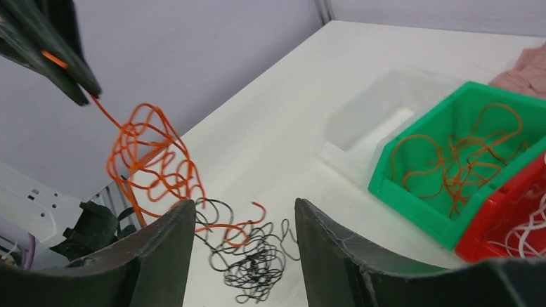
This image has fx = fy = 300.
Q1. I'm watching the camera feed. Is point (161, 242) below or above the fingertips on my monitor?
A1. Point (161, 242) appears below the fingertips in the picture.

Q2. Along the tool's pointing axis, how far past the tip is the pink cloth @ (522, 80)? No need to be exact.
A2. That'd be 0.24m.

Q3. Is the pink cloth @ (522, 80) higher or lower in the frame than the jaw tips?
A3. In the frame, the pink cloth @ (522, 80) appears higher than the jaw tips.

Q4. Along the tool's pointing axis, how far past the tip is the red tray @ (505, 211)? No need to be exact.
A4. That'd be 0.07m.

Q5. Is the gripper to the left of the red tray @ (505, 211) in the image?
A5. Yep.

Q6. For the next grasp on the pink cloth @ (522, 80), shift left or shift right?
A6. Right, that's it.

